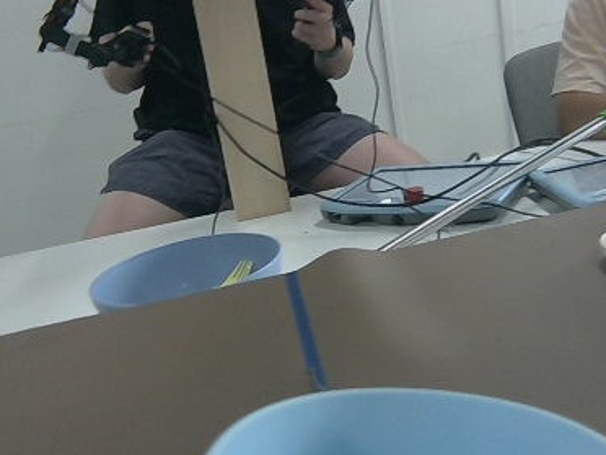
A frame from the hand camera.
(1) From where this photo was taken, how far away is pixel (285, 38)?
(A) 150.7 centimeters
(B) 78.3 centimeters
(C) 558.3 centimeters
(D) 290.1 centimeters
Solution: (A)
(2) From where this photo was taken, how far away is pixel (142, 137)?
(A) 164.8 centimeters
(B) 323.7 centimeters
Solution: (A)
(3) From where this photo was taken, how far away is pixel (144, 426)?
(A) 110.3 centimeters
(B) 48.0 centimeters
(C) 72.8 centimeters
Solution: (B)
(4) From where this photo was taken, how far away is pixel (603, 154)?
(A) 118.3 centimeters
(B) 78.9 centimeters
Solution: (A)
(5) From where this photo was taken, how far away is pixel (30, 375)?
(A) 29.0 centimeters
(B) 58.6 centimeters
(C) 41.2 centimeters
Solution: (B)
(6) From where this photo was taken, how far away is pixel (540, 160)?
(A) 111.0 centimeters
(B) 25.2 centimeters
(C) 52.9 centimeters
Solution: (A)
